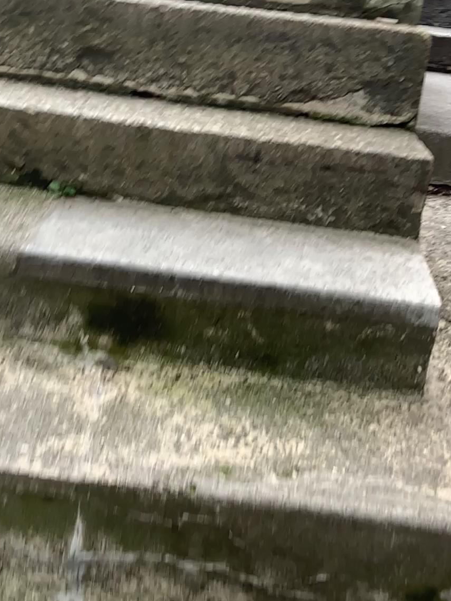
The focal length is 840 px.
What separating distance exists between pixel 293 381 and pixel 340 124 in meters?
0.58

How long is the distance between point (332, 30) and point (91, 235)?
0.66 metres

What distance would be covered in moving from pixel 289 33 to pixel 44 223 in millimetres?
631

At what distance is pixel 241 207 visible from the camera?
143 cm

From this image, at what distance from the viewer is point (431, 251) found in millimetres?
1883

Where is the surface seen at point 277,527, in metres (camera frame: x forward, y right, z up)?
(1.01, 0.06, -0.26)

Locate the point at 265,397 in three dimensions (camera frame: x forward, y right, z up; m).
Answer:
(1.20, 0.06, -0.14)

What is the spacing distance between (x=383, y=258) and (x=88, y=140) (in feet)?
1.75

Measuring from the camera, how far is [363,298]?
1197mm

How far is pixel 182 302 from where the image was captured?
1.21 m

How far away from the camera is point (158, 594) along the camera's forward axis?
1.06 metres

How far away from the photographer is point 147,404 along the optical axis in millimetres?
1149

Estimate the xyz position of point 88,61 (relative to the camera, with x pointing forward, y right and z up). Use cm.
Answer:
(162, -27, 47)

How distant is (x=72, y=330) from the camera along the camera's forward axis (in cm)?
124

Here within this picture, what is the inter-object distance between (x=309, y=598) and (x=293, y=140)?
2.36 ft

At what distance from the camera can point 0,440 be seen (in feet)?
3.40

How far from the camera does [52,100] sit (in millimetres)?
1465
